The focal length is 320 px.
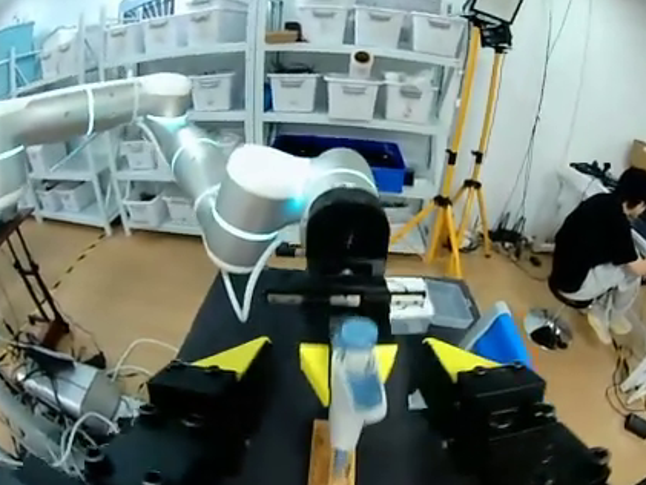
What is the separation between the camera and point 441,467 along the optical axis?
0.427 metres

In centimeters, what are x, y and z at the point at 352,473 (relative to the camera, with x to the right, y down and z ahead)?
(3.3, 32.2, 36.5)

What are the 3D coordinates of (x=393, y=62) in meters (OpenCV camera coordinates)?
(0.445, -1.178, 1.848)

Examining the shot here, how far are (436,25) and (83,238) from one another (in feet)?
10.041

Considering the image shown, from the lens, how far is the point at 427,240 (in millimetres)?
2158

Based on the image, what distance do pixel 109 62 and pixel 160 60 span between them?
18.57 inches

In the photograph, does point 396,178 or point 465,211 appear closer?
point 396,178

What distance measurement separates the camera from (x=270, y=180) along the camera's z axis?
0.388 metres

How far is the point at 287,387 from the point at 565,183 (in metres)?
2.499

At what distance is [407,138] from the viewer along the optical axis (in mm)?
2265

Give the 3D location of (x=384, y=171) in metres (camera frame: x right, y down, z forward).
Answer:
(0.351, -0.412, 1.814)

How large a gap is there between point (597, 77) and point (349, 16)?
214.2 cm

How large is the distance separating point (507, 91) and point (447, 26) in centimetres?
90.2

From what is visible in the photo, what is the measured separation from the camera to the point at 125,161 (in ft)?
7.439

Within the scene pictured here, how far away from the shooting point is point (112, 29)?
1.465 meters

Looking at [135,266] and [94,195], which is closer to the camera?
[135,266]

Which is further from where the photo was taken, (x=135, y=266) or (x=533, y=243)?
(x=533, y=243)

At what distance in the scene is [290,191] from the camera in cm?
40.2

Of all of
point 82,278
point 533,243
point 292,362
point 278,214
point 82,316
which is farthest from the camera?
point 533,243

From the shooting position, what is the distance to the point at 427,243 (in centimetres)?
215.2

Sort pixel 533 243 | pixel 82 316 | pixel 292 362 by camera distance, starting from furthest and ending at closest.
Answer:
pixel 533 243 → pixel 82 316 → pixel 292 362

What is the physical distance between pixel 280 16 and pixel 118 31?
1.130m

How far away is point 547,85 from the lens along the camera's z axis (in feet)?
6.042
